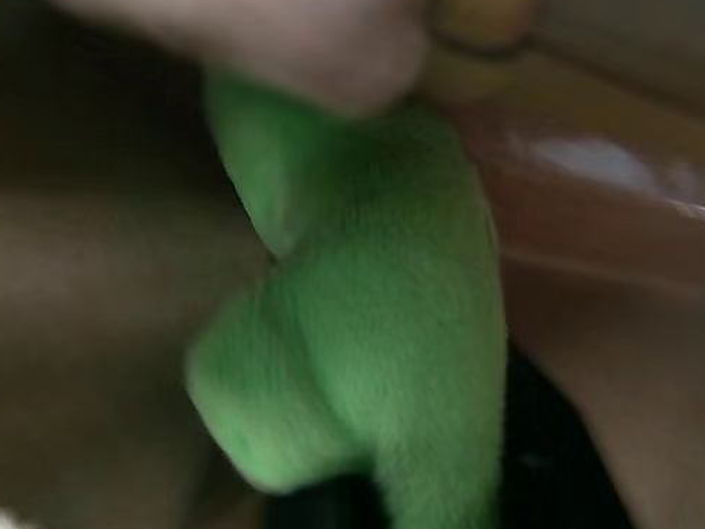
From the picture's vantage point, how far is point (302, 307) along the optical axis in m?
0.06

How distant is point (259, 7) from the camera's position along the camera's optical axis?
10.6cm

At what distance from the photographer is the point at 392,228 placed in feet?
0.23

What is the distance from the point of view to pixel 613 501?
62 mm

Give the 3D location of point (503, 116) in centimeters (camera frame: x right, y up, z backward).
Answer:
(2.3, 2.2, -8.5)

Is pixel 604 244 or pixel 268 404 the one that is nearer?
pixel 268 404

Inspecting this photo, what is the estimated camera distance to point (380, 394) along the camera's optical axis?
0.07 m

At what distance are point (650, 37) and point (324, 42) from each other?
47mm

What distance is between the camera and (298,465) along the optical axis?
6.8 cm

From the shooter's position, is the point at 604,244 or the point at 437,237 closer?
the point at 437,237

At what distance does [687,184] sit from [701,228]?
1.6cm

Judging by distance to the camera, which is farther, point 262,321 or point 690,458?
point 690,458

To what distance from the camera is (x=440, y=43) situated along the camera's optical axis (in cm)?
8.2

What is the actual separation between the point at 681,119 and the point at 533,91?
0.02 meters

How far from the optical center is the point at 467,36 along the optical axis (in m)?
0.08

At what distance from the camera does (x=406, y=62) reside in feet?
0.28

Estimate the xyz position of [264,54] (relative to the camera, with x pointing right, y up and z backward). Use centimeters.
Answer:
(-1.6, 3.8, -10.2)

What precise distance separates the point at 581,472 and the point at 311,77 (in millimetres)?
69

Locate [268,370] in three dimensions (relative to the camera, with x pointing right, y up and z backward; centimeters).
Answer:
(-1.0, -1.3, -6.6)
